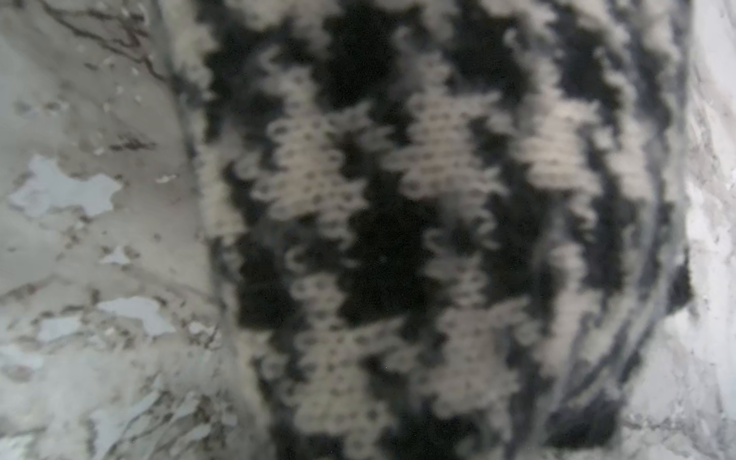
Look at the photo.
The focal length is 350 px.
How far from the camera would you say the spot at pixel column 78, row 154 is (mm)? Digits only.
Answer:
77
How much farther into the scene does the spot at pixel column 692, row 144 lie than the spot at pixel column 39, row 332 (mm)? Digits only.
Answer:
124
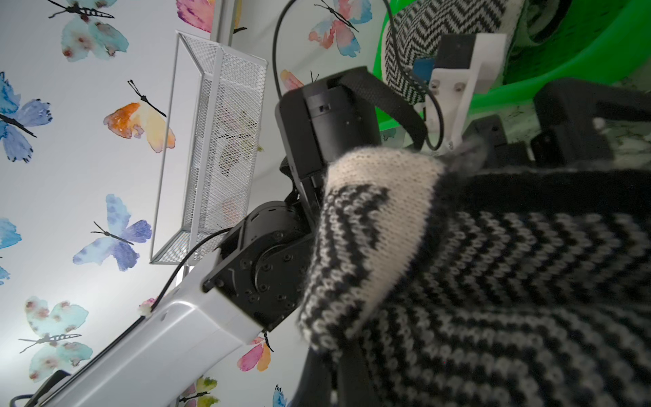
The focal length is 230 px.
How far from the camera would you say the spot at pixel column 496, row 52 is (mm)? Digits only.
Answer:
158
